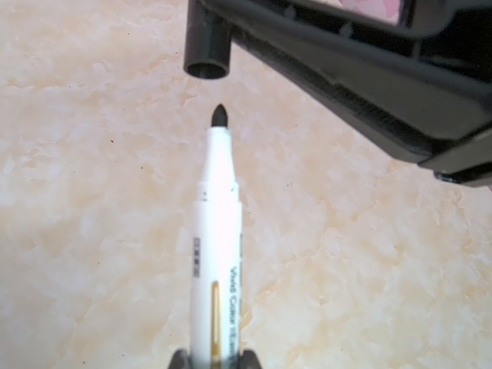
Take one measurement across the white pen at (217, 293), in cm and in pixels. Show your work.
True span ≈ 1.2 cm
Edges: (191, 293), (240, 294)
Span in pixels = sqrt((240 - 191)^2 + (294 - 293)^2) = 49 px
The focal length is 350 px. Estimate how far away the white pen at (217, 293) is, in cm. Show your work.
Distance from the camera = focal length * true span / span in pixels = 350 * 1.2 / 49 = 8.6 cm
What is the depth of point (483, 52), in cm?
6.8
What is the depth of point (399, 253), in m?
0.383
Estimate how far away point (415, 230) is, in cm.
40.8
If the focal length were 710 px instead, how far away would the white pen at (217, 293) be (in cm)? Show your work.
Distance from the camera = focal length * true span / span in pixels = 710 * 1.2 / 49 = 17.4 cm
